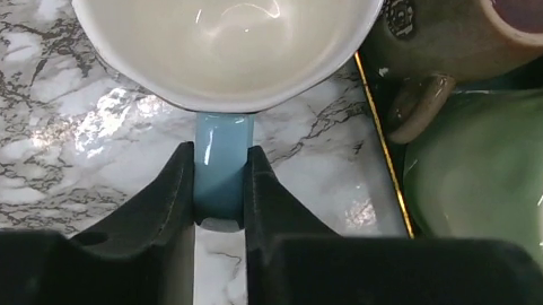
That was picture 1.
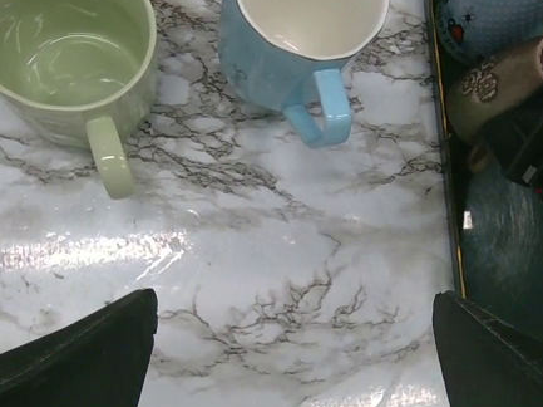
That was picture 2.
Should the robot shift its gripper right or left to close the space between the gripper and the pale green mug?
left
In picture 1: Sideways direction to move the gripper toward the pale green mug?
right
